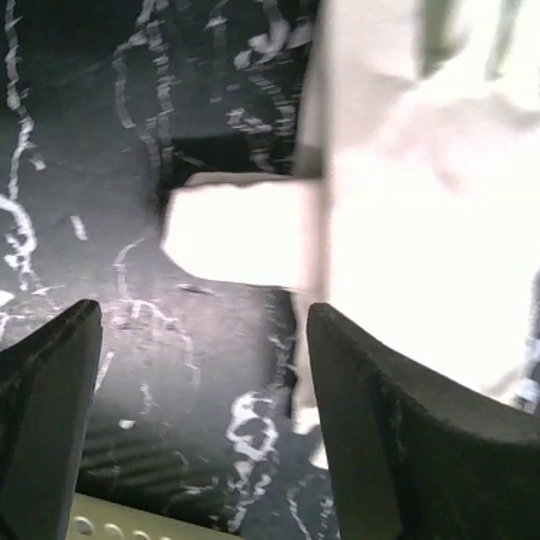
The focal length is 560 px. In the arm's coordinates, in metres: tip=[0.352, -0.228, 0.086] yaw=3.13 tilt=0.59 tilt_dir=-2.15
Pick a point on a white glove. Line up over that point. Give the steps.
White glove: at (459, 128)
Spot straight below the gripper: (141, 225)
Gap right in the picture ≈ 0.112 m
Gap up in the picture ≈ 0.037 m
Picture right, in the arm's axes = (cos(yaw), sin(yaw)) = (cos(3.13), sin(3.13)) = (-1.000, 0.012)
Picture up, in the arm's axes = (-sin(yaw), cos(yaw)) = (-0.012, -1.000)
Move = gap right × picture right + gap up × picture up = 0.112 × (-1.000, 0.012) + 0.037 × (-0.012, -1.000) = (-0.112, -0.036) m
Target = tip + move = (0.352, -0.228) + (-0.112, -0.036) = (0.240, -0.264) m
Length of the move = √((-0.112)² + (-0.036)²) = 0.118 m
Lined up to begin with (within 0.02 m)? 0.118 ≥ 0.02, so no
